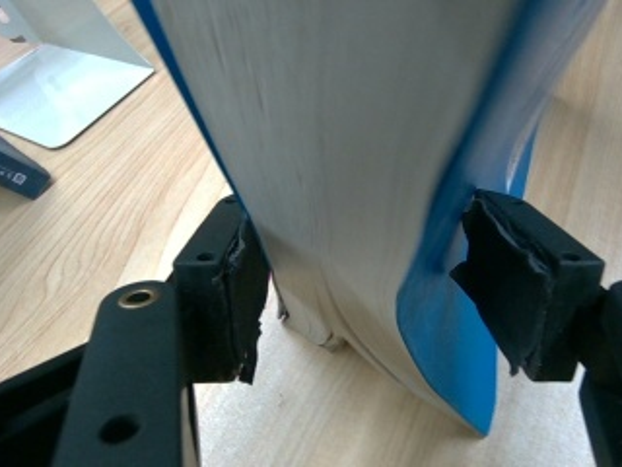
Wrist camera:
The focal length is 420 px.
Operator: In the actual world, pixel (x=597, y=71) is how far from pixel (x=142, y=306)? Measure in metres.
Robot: Close to 0.245m.
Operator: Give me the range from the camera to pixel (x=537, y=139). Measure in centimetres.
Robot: It's about 19.0cm away.
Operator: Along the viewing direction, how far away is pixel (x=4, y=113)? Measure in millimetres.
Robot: Estimated at 295mm.
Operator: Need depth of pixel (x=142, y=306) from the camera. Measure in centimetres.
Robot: 6.9cm from the camera.
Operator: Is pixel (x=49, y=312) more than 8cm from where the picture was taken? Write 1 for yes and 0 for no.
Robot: 1
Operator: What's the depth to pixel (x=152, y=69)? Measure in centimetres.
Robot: About 29.2cm from the camera.
